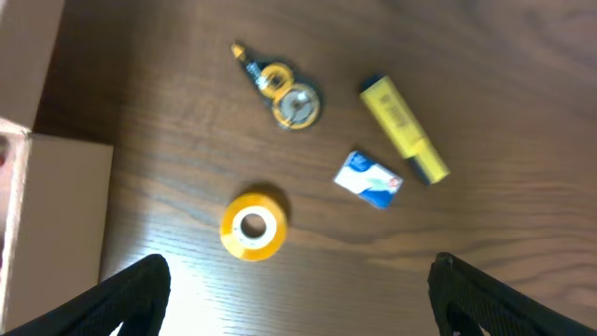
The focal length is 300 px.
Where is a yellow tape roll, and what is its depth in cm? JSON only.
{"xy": [252, 227], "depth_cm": 27.2}
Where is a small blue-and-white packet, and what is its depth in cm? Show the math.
Location: (369, 179)
Edge pixels: (343, 164), (394, 196)
Span in pixels = sqrt((394 - 343)^2 + (196 - 164)^2) = 60 px
Physical span: about 5.5 cm
Distance from the camera = focal length * physical span / span in pixels = 300 * 5.5 / 60 = 27.5 cm
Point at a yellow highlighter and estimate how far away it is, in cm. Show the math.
Location: (402, 130)
Edge pixels: (372, 84), (439, 181)
Span in pixels = sqrt((439 - 372)^2 + (181 - 84)^2) = 118 px
Physical span: about 10.8 cm
Distance from the camera = focal length * physical span / span in pixels = 300 * 10.8 / 118 = 27.5 cm
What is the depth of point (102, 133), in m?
0.254
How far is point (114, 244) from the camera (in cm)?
25.6
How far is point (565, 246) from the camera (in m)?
0.316
